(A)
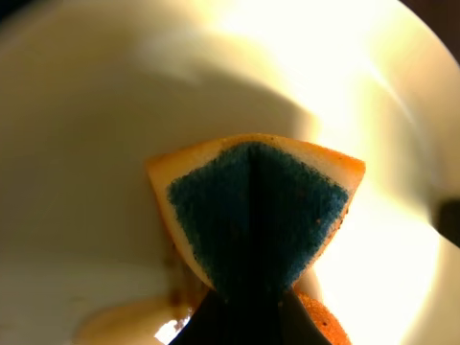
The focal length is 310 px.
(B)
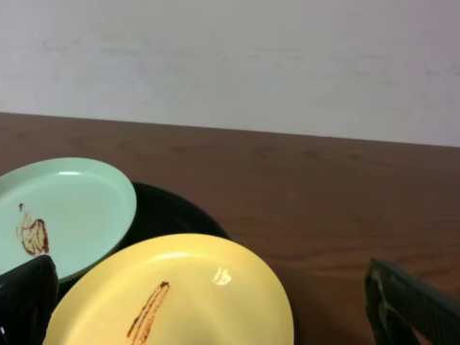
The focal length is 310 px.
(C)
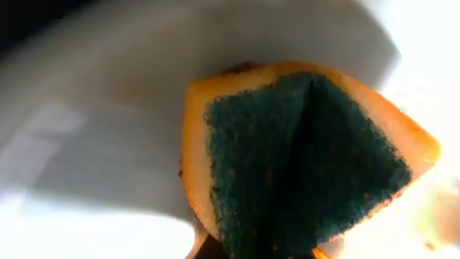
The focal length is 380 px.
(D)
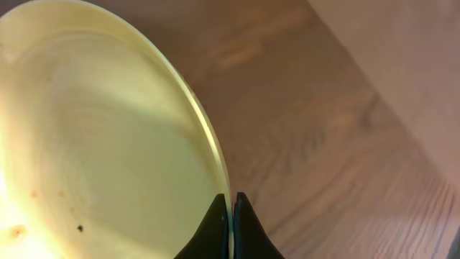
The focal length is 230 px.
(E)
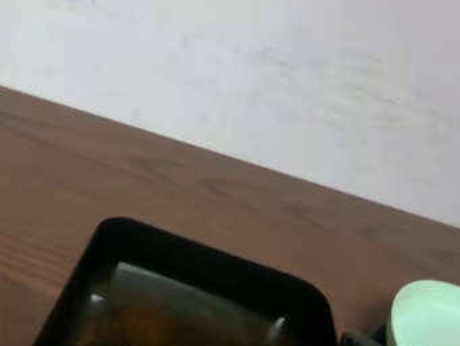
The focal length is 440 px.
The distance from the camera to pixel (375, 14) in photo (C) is 3.4 in.
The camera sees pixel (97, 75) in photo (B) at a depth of 22.3 in.
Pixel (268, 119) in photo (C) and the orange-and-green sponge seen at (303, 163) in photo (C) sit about 0.4 in from each other.
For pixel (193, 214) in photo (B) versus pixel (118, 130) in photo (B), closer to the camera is pixel (193, 214) in photo (B).
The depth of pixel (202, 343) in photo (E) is 12.2 in.
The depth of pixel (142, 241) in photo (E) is 13.2 in.
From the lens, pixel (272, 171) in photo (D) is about 12.5 in away.
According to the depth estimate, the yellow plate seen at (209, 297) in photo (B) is 10.1 in from the camera.
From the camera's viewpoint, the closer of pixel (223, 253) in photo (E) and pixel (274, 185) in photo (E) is pixel (223, 253) in photo (E).
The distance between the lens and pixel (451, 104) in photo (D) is 15.4 in.
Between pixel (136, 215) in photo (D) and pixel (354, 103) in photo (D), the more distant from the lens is pixel (354, 103) in photo (D).
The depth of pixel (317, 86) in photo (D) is 15.8 in.
